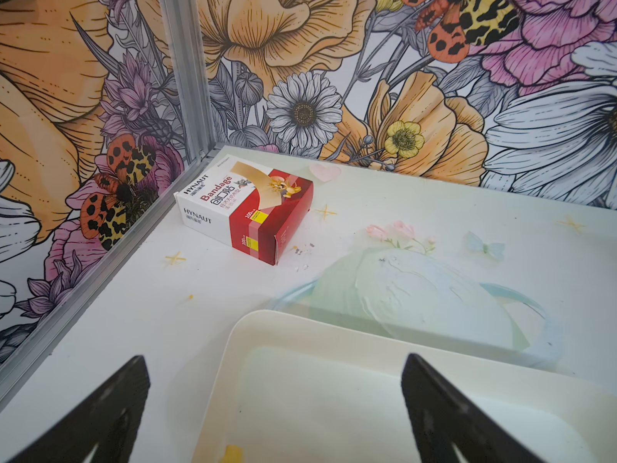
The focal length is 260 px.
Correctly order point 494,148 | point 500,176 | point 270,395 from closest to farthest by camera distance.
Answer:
point 270,395 < point 494,148 < point 500,176

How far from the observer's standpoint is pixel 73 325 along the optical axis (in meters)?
0.214

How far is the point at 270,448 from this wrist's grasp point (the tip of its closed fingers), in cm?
12.3

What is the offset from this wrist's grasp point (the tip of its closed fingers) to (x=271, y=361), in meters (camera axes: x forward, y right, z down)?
(0.121, -0.021, 0.053)

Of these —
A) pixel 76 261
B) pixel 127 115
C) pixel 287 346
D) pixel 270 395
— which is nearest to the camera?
pixel 270 395

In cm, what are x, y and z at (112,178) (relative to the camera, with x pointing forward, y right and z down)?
(31.2, -25.8, -6.5)

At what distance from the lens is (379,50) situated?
1.208 ft

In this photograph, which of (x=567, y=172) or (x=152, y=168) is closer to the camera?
(x=152, y=168)

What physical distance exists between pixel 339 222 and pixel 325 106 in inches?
7.85

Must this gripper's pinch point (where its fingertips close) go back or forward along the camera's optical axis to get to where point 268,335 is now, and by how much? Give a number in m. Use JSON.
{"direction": "forward", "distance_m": 0.122}

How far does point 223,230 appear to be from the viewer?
28.0 centimetres

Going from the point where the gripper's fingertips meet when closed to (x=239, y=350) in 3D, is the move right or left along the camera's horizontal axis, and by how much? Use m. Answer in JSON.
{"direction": "left", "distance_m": 0.046}

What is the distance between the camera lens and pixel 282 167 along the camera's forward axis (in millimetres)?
426

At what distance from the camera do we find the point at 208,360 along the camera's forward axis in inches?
8.27

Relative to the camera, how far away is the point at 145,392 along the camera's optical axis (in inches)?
3.51

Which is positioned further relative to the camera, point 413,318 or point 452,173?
point 452,173

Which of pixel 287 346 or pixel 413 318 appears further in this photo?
pixel 413 318

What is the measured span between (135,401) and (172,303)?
174 mm

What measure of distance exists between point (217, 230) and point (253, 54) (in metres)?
0.284

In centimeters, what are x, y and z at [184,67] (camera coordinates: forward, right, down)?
(39.3, -20.2, -24.8)

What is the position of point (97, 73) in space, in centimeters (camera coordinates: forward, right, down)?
(26.4, -24.0, -16.8)

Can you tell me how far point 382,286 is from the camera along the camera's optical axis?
0.926 feet

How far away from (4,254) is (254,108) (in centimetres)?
37.9

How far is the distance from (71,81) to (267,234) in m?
0.251

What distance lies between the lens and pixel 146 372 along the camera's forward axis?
9.0 centimetres

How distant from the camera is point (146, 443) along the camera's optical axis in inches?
6.69

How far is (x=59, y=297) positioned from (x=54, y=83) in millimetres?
215
